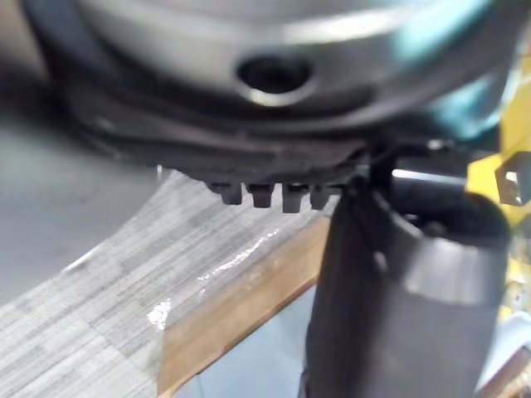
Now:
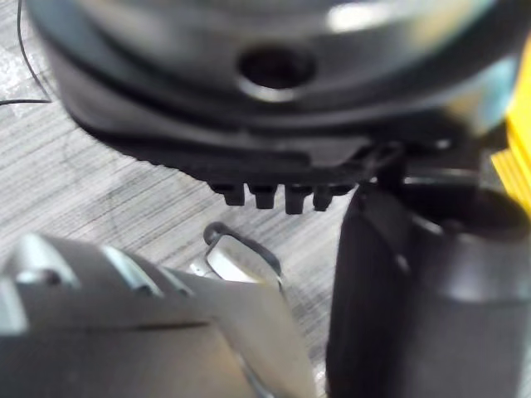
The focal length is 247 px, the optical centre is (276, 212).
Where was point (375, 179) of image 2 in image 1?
on the gripper
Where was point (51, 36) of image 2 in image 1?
moved
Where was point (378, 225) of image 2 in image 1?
on the gripper
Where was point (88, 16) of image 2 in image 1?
moved
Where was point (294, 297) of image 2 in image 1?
hidden
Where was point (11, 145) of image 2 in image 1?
out of view
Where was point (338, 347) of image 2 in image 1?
on the gripper
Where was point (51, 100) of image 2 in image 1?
out of view
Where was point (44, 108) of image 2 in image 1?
out of view
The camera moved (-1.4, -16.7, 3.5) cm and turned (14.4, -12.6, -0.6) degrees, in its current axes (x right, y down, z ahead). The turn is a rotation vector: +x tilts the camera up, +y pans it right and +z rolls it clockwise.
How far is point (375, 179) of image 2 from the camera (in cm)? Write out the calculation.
Match in image 1: it moves with the camera, so can't triangulate
Depth by eye ≈ 5.5 cm
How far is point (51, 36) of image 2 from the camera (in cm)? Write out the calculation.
Match in image 1: it moved, so can't triangulate
Depth by eye ≈ 4.1 cm
